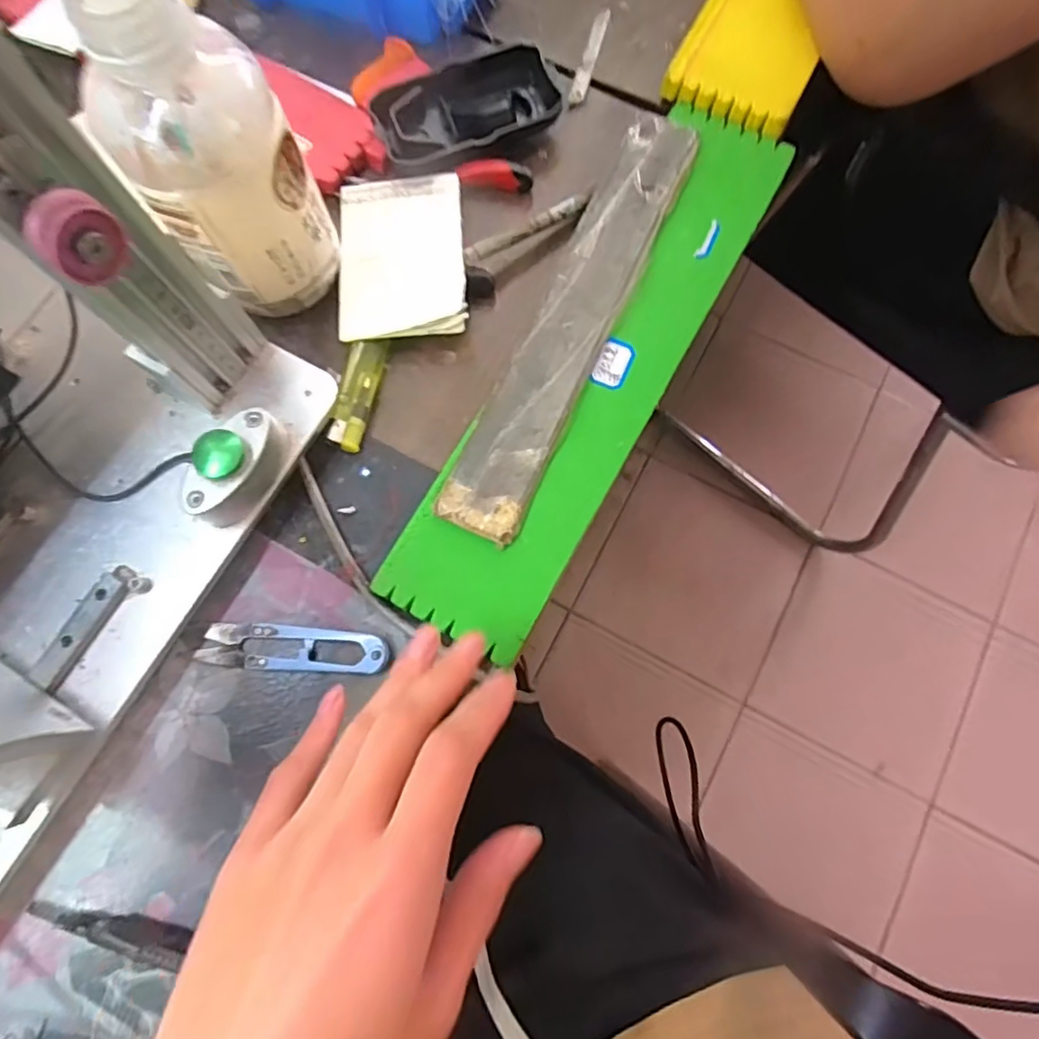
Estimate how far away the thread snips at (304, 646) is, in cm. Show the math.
Opposite edges: (195, 651), (390, 658)
Actual size ≈ 9.8 cm
Size in the image = √((390 − 195)² + (658 − 651)²) = 195 px
Focal length ≈ 600 px
Distance from the camera = focal length × actual size / size in the image = 600 × 9.8 / 195 = 30.2 cm
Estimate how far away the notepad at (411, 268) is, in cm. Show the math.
Opposite edges: (402, 179), (402, 337)
Actual size ≈ 9.1 cm
Size in the image = 337 − 179 = 158 px
Distance from the camera = focal length × actual size / size in the image = 600 × 9.1 / 158 = 34.6 cm
